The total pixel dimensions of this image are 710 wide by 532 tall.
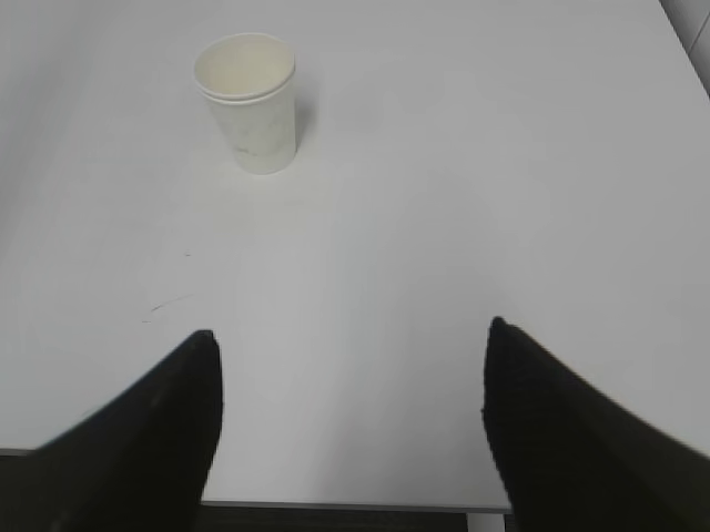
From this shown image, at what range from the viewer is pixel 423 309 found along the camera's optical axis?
36.4 centimetres

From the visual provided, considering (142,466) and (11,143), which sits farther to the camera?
(11,143)

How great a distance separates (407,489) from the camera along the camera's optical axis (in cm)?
30.4

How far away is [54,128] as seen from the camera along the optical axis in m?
0.464

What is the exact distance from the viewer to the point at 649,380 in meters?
0.335

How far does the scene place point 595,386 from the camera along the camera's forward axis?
0.334 m

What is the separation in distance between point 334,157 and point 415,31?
0.177 metres

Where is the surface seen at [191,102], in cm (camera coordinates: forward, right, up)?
(47.9, -14.5, 12.6)

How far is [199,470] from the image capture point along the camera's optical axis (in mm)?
105

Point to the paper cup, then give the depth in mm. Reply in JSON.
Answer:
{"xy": [249, 101], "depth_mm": 373}

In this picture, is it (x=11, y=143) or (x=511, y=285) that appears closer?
(x=511, y=285)

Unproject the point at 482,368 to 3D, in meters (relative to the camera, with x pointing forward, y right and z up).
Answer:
(0.341, 0.078, -0.077)

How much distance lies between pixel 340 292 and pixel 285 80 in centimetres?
15.3

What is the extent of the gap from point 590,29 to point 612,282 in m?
0.280

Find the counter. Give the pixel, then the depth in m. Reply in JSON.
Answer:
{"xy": [444, 223], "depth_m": 0.402}

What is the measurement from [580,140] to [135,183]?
1.173 feet

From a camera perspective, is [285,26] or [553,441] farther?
[285,26]

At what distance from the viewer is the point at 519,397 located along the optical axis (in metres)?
0.099

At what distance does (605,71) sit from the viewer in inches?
19.31
